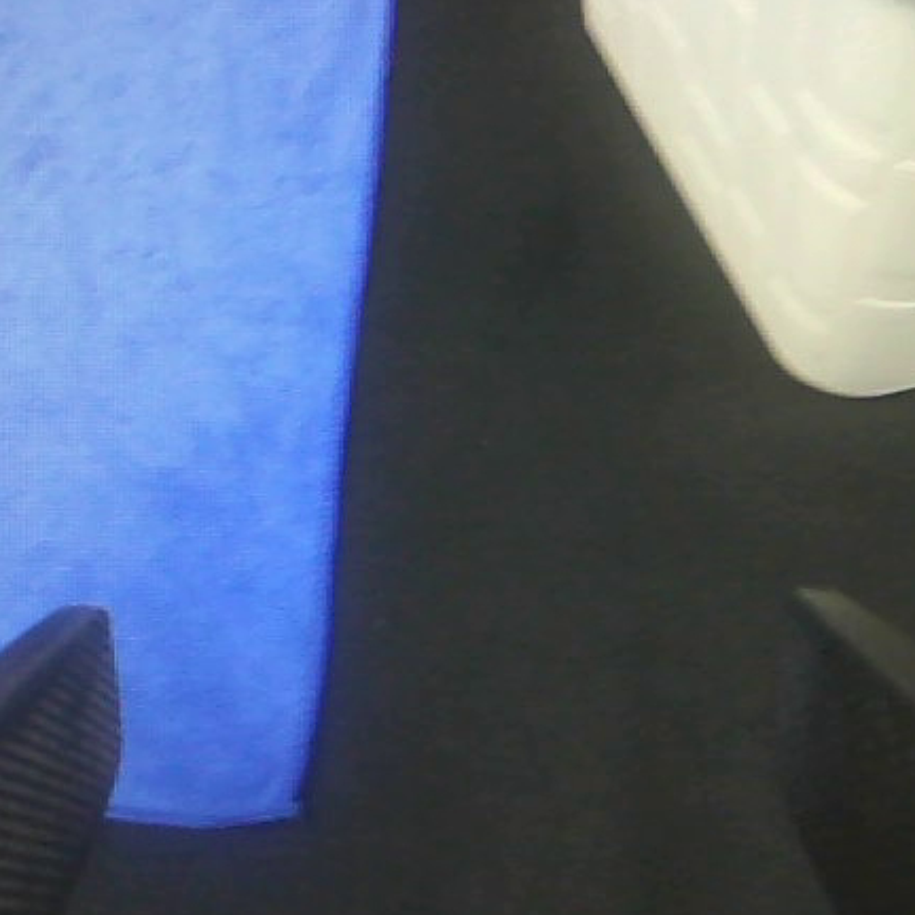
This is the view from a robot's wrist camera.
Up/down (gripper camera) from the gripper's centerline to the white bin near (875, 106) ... Up.
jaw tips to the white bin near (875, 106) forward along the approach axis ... 0.203 metres.
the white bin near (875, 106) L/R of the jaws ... Right.
